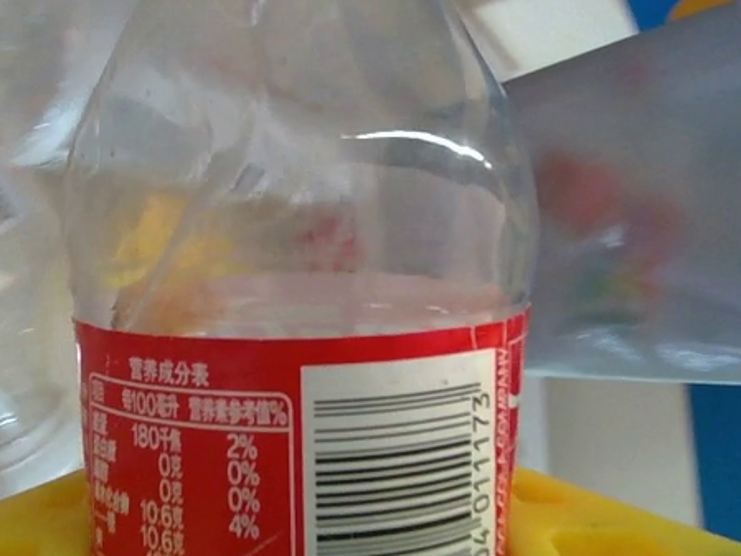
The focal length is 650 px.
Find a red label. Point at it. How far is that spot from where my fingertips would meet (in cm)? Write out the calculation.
Where the fingertips would meet: pixel (298, 497), depth ≈ 9.4 cm
Red label: pixel (289, 487), depth ≈ 5.9 cm
Ahead = object depth - fingertip depth = 5.9 - 9.4 = -3.5 cm
Right of the fingertips ≈ -0.1 cm
Down from the fingertips ≈ -1.4 cm
Total distance = √(ahead² + right² + down²) = √((-3.5)² + (-0.1)² + (-1.4)²) = 3.8 cm
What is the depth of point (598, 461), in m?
0.707
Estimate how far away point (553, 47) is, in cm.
73.6
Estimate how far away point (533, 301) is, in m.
0.395
